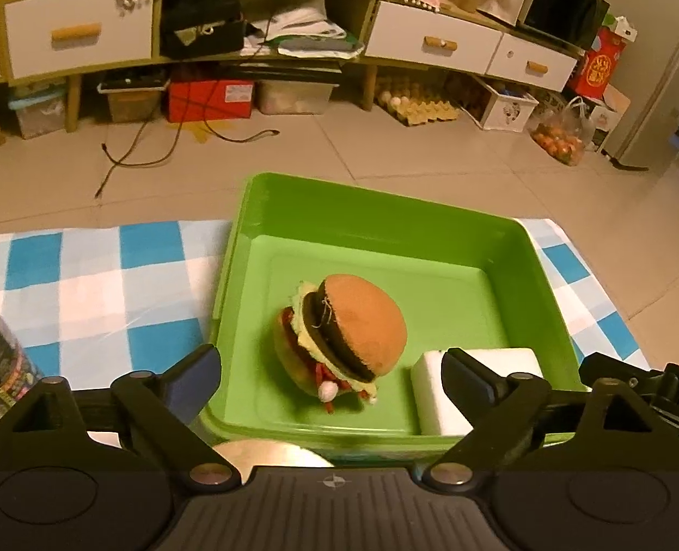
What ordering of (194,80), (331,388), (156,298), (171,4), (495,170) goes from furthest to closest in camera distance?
(495,170) → (194,80) → (171,4) → (156,298) → (331,388)

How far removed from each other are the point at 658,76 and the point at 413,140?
49.67 inches

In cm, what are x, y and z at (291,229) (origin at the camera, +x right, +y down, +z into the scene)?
(-4.1, -3.9, 34.6)

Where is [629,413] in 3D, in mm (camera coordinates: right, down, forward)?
(67, 33, 73)

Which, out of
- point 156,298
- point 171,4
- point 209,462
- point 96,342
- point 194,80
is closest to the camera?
point 209,462

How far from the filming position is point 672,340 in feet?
2.959

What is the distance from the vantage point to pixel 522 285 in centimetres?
33.0

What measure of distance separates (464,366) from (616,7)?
2.046m

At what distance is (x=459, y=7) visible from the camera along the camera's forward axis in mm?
1085

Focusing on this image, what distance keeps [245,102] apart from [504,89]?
0.927m

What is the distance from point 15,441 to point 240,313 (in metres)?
0.240

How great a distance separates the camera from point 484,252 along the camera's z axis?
1.221 feet

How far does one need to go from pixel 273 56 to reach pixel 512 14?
783 millimetres

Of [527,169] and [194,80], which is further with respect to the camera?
[527,169]

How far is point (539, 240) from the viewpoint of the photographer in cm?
45.4

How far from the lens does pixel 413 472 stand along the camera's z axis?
0.062 m

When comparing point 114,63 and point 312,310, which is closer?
point 312,310

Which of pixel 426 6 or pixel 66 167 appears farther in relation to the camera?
pixel 426 6

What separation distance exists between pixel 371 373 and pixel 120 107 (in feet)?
3.226

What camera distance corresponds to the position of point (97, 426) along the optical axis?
0.084 m

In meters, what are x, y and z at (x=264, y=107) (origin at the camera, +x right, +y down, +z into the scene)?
(-0.205, -0.462, 1.043)

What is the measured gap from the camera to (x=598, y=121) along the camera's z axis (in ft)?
4.715

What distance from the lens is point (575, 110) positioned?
1295 mm
